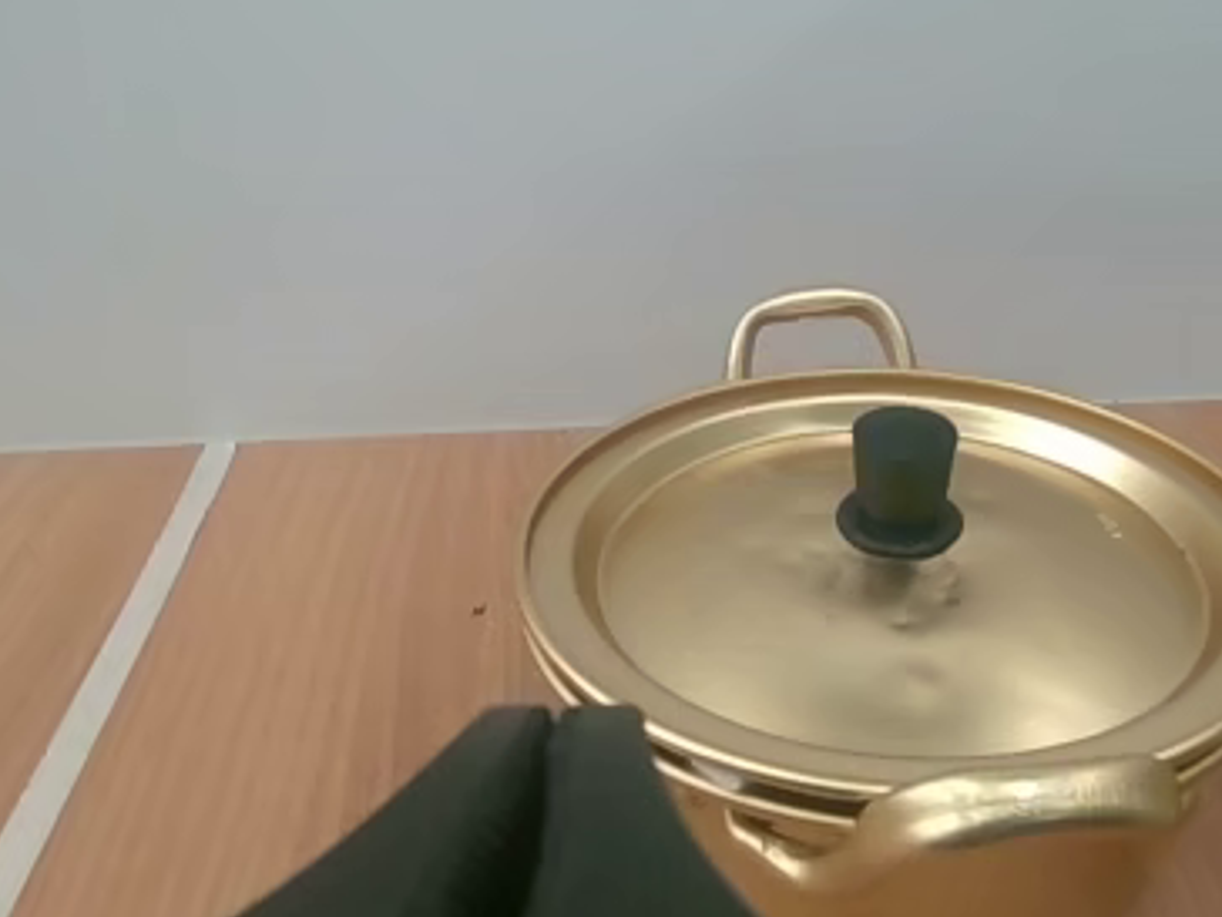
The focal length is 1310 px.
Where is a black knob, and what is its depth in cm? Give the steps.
Pixel: (894, 485)
Opposite edges: (899, 408), (899, 559)
Span in the image = 559 - 408 = 151 px
Physical span ≈ 3.3 cm
Depth = focal length * physical span / span in the image = 1310 * 3.3 / 151 = 28.6 cm
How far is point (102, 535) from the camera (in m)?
0.44
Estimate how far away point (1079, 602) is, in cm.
27.3
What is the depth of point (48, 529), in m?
0.45
